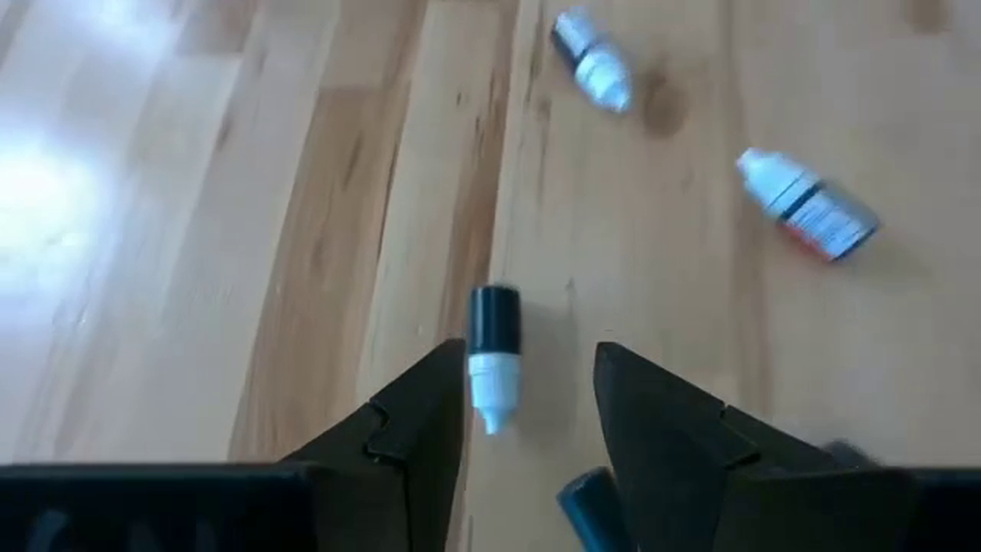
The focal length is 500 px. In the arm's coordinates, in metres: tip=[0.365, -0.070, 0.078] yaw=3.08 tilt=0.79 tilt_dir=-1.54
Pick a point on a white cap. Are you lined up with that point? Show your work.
White cap: pixel (494, 384)
Spot straight below the gripper: (541, 418)
Gap right in the picture ≈ -0.016 m
Gap up in the picture ≈ 0.009 m
Picture right, in the arm's axes = (cos(yaw), sin(yaw)) = (cos(3.08), sin(3.08)) = (-0.998, 0.062)
Picture up, in the arm's axes = (-sin(yaw), cos(yaw)) = (-0.062, -0.998)
Move = gap right * picture right + gap up * picture up = -0.016 * (-0.998, 0.062) + 0.009 * (-0.062, -0.998) = (0.015, -0.010) m
New position = tip + move = (0.365, -0.070) + (0.015, -0.010) = (0.380, -0.080) m
Distance to move = sqrt(0.015^2 + (-0.010)^2) = 0.018 m
Lined up (within 0.02 m)? 0.018 < 0.02, so yes
